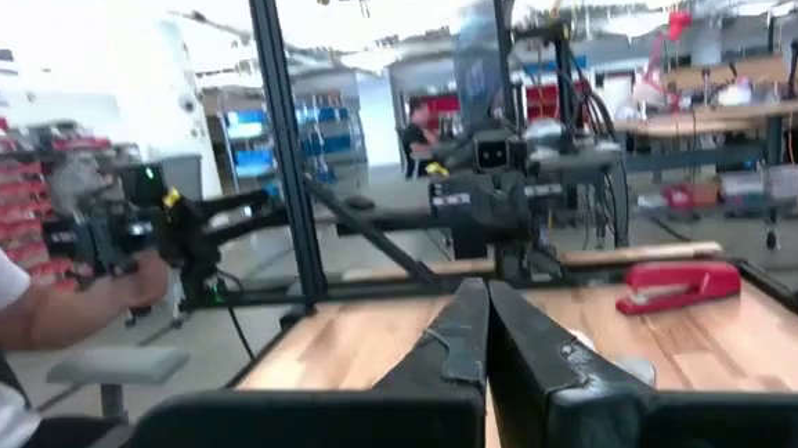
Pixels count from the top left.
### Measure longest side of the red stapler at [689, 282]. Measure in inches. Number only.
6.3

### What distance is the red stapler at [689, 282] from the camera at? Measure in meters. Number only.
0.632

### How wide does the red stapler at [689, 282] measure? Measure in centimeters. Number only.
6.2

